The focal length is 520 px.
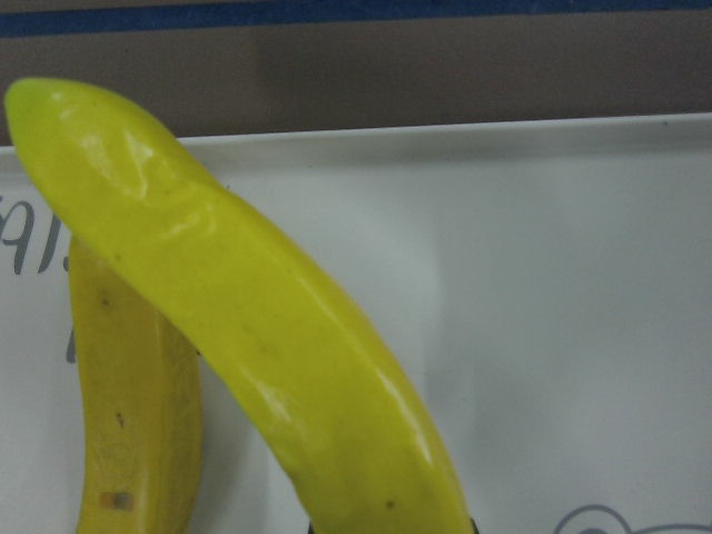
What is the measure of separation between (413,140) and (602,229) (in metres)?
0.085

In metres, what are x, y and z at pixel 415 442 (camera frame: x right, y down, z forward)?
(0.014, 0.042, 0.126)

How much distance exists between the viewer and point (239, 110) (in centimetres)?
20.8

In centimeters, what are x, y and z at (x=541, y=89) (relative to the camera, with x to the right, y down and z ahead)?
(7.6, -7.4, 21.2)

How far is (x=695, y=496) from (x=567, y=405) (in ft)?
0.218

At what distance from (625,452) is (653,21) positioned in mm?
178

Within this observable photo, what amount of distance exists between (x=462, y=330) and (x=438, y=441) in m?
0.081

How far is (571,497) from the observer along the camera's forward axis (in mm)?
210

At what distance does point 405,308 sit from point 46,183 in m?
0.130

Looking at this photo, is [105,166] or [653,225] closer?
[105,166]

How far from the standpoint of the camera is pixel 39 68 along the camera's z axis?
0.205m

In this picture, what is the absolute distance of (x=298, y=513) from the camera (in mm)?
207

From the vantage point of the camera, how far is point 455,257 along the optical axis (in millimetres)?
209

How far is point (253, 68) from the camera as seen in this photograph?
0.682ft

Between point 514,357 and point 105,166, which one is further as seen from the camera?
point 514,357

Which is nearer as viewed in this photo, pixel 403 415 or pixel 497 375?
pixel 403 415

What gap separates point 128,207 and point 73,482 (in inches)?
5.29

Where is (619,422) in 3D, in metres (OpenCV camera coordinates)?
(0.107, 0.062, 0.211)

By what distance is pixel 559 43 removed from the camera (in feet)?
0.695

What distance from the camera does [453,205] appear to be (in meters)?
0.209

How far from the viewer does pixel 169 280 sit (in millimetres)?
132
